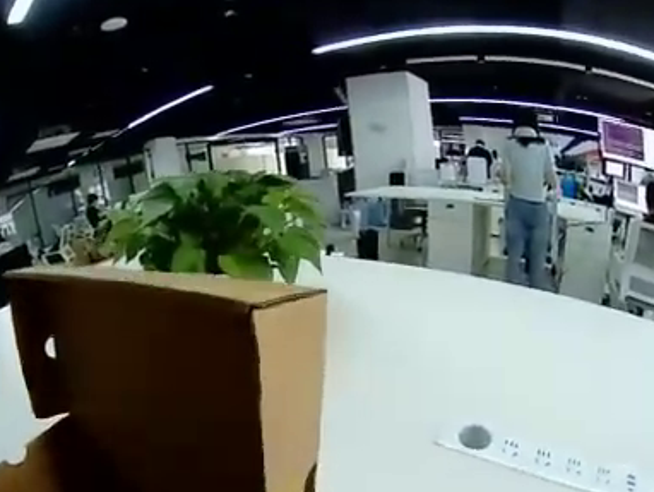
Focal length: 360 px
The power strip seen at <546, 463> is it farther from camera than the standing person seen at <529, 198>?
Nope
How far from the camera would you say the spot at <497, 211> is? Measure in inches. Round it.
128 in
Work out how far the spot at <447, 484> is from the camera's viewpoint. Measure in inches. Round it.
11 in
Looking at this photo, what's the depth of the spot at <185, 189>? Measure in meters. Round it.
0.48 m
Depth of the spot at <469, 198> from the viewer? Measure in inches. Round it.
115 in
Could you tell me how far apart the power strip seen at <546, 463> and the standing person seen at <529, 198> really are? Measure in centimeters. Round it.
236 cm
